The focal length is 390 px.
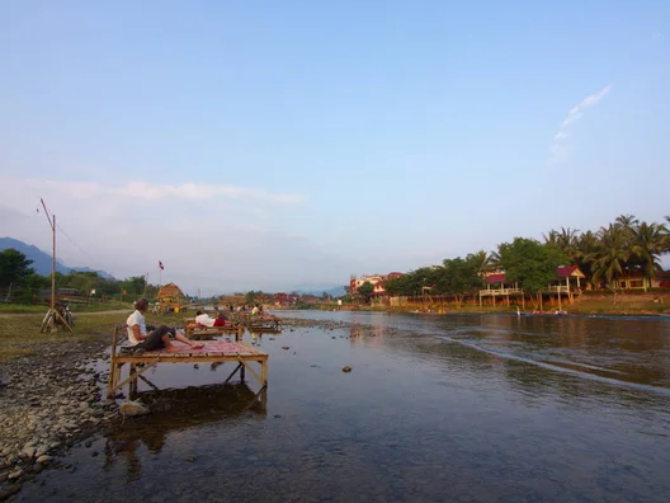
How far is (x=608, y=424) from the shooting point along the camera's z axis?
10714 millimetres

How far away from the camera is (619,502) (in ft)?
22.0

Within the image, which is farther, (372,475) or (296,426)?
(296,426)

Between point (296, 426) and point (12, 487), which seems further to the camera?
point (296, 426)

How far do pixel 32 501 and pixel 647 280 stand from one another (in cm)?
9285

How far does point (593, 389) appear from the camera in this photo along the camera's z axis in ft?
49.0

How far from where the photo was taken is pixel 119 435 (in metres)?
9.58

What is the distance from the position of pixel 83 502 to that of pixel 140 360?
581 cm

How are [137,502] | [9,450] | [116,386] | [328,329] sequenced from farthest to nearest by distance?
[328,329]
[116,386]
[9,450]
[137,502]

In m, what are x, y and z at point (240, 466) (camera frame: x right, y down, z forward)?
(-1.96, 4.49, 8.06)

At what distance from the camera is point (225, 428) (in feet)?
34.2

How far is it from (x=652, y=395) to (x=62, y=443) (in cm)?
1826

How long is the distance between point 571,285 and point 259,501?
87237 millimetres

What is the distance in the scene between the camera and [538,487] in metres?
7.26

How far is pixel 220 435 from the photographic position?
9.95m

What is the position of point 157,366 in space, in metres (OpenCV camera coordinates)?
(-8.82, 5.76, 19.55)

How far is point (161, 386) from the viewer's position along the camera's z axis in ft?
50.1

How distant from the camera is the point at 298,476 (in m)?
7.65

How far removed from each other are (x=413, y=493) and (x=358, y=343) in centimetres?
2464

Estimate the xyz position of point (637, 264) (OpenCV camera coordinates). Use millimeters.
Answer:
(59275, 2728, 76032)

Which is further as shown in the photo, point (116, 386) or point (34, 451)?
point (116, 386)

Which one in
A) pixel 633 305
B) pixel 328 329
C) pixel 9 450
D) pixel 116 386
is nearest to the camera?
pixel 9 450

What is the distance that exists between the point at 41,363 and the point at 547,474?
19.1m
